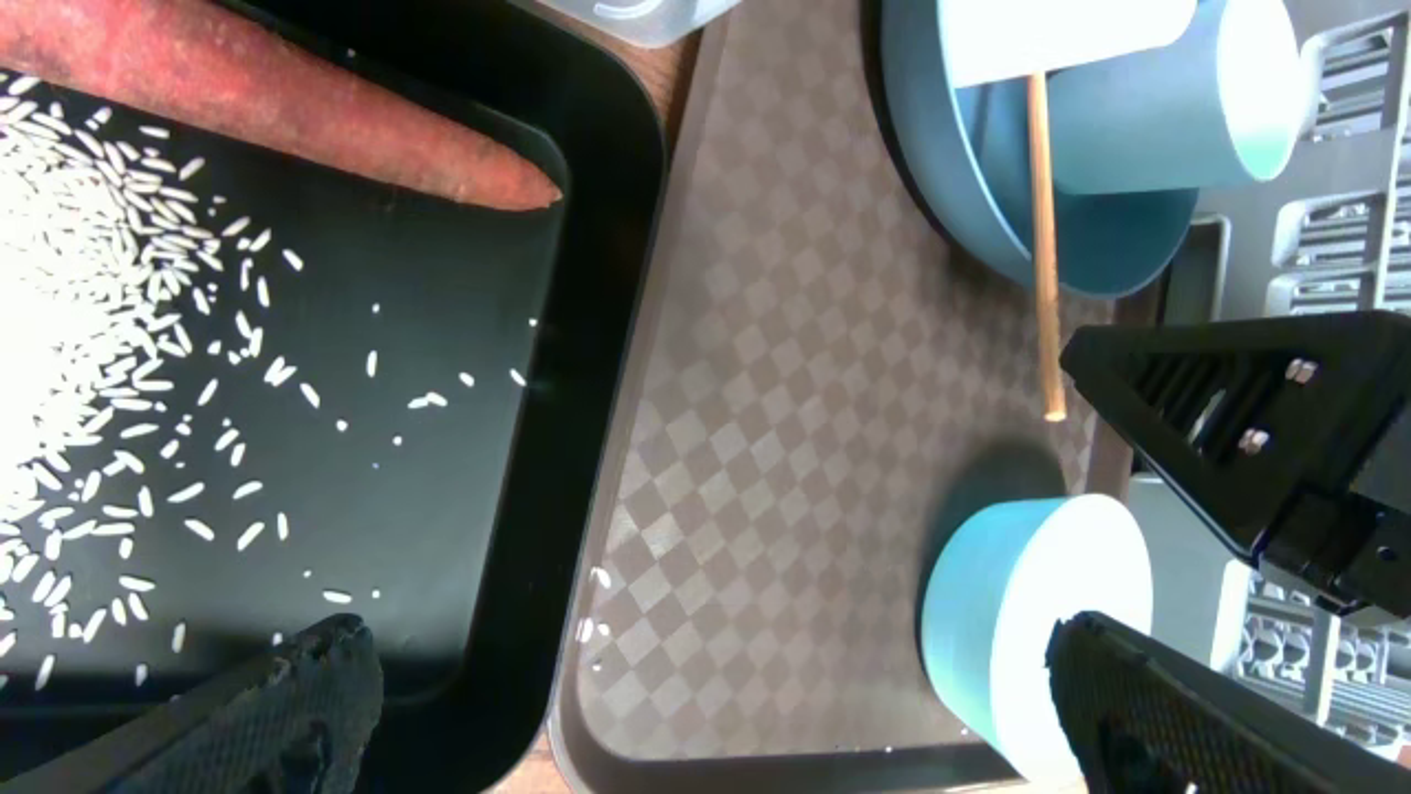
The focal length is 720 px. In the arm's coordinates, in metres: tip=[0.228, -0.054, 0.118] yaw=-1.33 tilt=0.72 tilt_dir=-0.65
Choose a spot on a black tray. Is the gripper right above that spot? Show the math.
Black tray: pixel (404, 530)
Going straight down, the gripper lands at: (454, 509)
Error right in the image ≈ -0.012 m
Error up in the image ≈ -0.004 m
Image right, in the arm's axes = (cos(yaw), sin(yaw)) = (cos(-1.33), sin(-1.33)) = (0.238, -0.971)
Image up, in the arm's axes = (-sin(yaw), cos(yaw)) = (0.971, 0.238)
Move = error right * image right + error up * image up = -0.012 * (0.238, -0.971) + (-0.004) * (0.971, 0.238) = (-0.007, 0.011) m
Target = tip + move = (0.228, -0.054) + (-0.007, 0.011) = (0.221, -0.043) m
Length of the move = sqrt((-0.007)^2 + 0.011^2) = 0.013 m
Lined up (within 0.02 m)? 0.013 < 0.02, so yes
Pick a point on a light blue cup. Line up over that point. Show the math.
Light blue cup: pixel (1041, 561)
Going straight down, the gripper lands at: (454, 509)
Error right in the image ≈ 0.207 m
Error up in the image ≈ -0.032 m
Image right, in the arm's axes = (cos(yaw), sin(yaw)) = (cos(-1.33), sin(-1.33)) = (0.238, -0.971)
Image up, in the arm's axes = (-sin(yaw), cos(yaw)) = (0.971, 0.238)
Move = error right * image right + error up * image up = 0.207 * (0.238, -0.971) + (-0.032) * (0.971, 0.238) = (0.018, -0.209) m
Target = tip + move = (0.228, -0.054) + (0.018, -0.209) = (0.246, -0.263) m
Length of the move = sqrt(0.018^2 + (-0.209)^2) = 0.210 m
Lined up before moving (within 0.02 m)? 0.210 >= 0.02, so no
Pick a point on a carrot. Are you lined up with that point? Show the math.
Carrot: pixel (179, 58)
Going straight down, the gripper lands at: (454, 509)
Error right in the image ≈ -0.059 m
Error up in the image ≈ 0.099 m
Image right, in the arm's axes = (cos(yaw), sin(yaw)) = (cos(-1.33), sin(-1.33)) = (0.238, -0.971)
Image up, in the arm's axes = (-sin(yaw), cos(yaw)) = (0.971, 0.238)
Move = error right * image right + error up * image up = -0.059 * (0.238, -0.971) + 0.099 * (0.971, 0.238) = (0.082, 0.081) m
Target = tip + move = (0.228, -0.054) + (0.082, 0.081) = (0.310, 0.027) m
Length of the move = sqrt(0.082^2 + 0.081^2) = 0.115 m
Lined up (within 0.02 m)? 0.115 >= 0.02, so no
